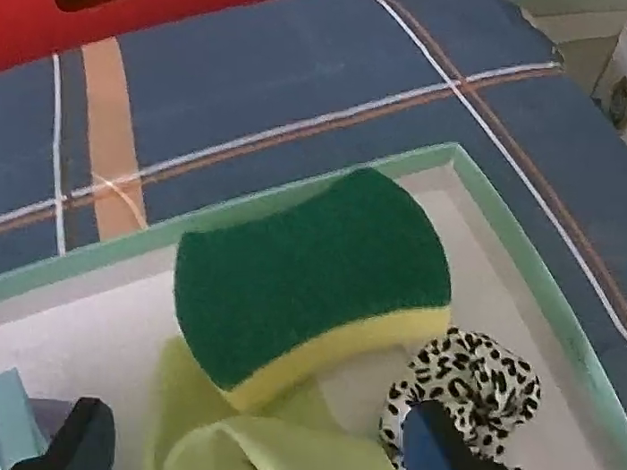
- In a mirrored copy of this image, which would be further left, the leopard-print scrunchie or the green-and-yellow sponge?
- the leopard-print scrunchie
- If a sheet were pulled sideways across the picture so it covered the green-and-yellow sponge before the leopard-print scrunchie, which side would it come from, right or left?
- left
